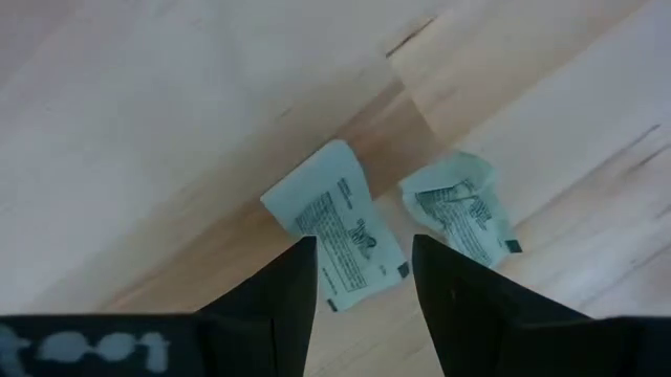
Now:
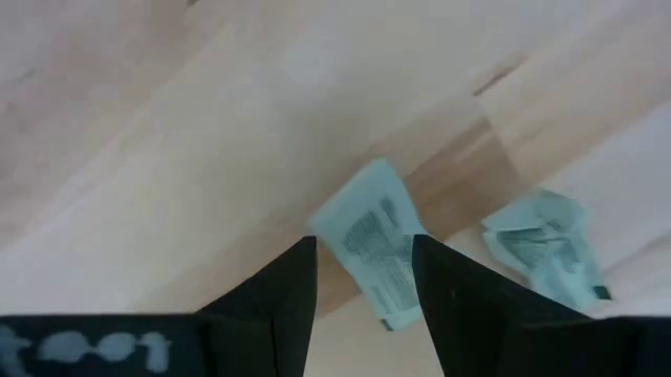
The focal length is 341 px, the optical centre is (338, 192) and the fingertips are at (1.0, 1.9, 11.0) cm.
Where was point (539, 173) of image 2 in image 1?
[452, 133]
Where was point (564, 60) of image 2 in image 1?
[472, 20]
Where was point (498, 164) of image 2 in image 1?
[414, 125]
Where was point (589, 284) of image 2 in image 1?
[502, 239]
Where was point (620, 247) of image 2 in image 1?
[527, 202]
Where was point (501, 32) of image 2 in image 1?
out of view
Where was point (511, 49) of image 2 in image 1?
[422, 8]
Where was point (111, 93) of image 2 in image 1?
out of view
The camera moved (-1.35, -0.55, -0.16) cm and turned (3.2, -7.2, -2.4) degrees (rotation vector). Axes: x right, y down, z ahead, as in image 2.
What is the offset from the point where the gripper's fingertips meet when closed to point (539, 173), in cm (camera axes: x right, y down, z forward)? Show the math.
Same point in image 1: (452, 133)
Lens distortion: small
Corrected for the turn = (452, 133) rotated by (-3.2, 7.2, 2.4) degrees = (503, 156)
Disparity in x = 503 - 539 = -36 px
Pixels from centre = 503 - 338 = 165 px
Depth = (focal length * move right - pixels from centre * move ahead) / disparity = (341 * (-1.35) - 165 * (-0.16)) / (-36) = (-460.35 - (-26.4)) / (-36) = -433.95 / (-36) = 12.1 cm
Right of the camera = (x - centre x) * depth / focal length = (539 - 338) * 12.1 / 341 = 7.1 cm
Down from the camera = (y - centre y) * depth / focal length = (173 - 192) * 12.1 / 341 = -0.7 cm
Offset = (right, down, depth) - fingertips = (7.1, -0.7, 12.1) - (1.0, 1.9, 11.0) = (6.1, -2.6, 1.1) cm
Would the fingertips close on that exact spot? no
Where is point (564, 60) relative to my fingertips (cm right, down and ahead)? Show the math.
Same point in image 1: (472, 20)
Lens distortion: small
Corrected for the turn = (472, 20) rotated by (-3.2, 7.2, 2.4) degrees = (527, 41)
Disparity in x = 527 - 564 = -37 px
Pixels from centre = 527 - 338 = 189 px
Depth = (focal length * move right - pixels from centre * move ahead) / disparity = (341 * (-1.35) - 189 * (-0.16)) / (-37) = (-460.35 - (-30.24)) / (-37) = -430.11 / (-37) = 11.6 cm
Right of the camera: about 7.8 cm
Down from the camera: about -4.6 cm
Offset = (right, down, depth) - fingertips = (7.8, -4.6, 11.6) - (1.0, 1.9, 11.0) = (6.8, -6.5, 0.6) cm
Would the fingertips close on that exact spot? no
